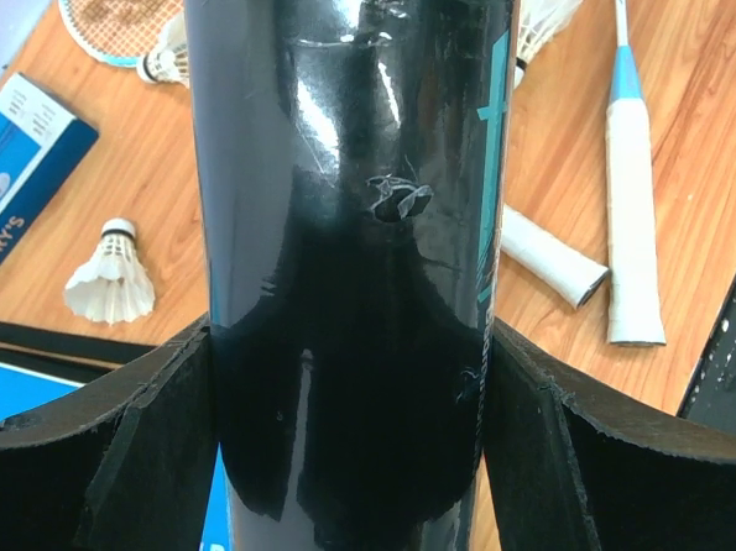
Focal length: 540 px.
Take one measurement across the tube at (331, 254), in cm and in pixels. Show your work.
Physical size ≈ 5.7 cm
Edge pixels: (207, 254), (497, 254)
Apparent size = 497 − 207 = 290 px
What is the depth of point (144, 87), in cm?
51.1
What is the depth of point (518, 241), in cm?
34.5
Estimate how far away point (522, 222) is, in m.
0.349
